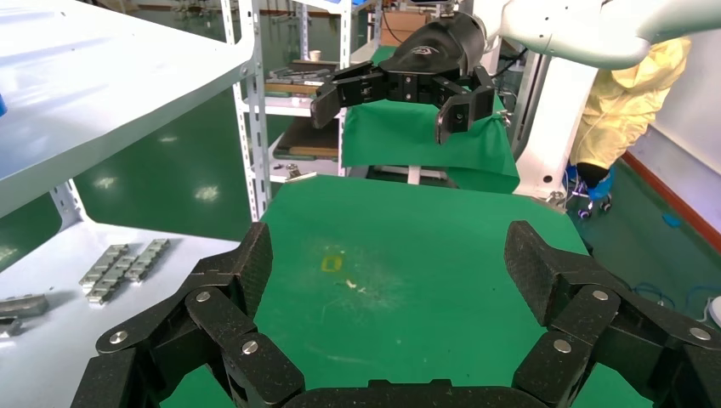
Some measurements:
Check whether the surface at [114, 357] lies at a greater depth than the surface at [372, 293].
No.
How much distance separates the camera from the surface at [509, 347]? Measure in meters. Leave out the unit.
0.423
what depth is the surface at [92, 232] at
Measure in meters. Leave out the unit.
0.670
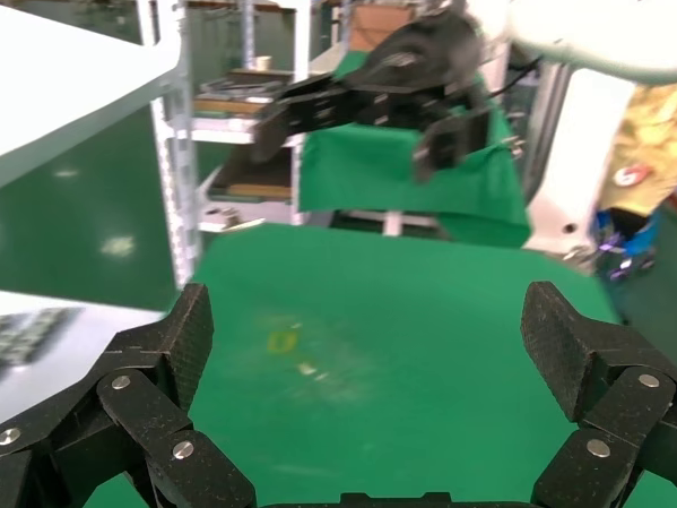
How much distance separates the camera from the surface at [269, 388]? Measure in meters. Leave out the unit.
0.459
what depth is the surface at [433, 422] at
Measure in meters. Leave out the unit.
0.442
